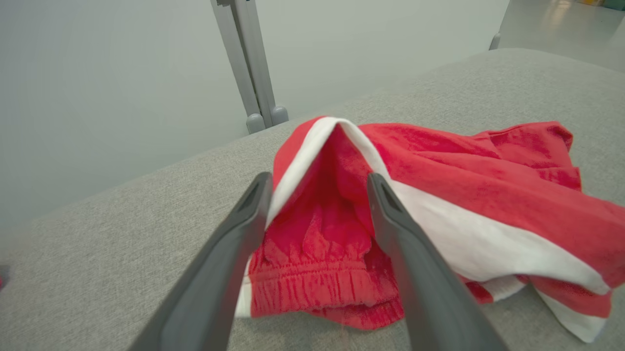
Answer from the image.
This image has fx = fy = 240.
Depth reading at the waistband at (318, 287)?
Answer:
102 millimeters, roughly.
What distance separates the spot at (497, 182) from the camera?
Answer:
Close to 117 millimeters.
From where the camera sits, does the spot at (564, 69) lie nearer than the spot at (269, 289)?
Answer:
Nope
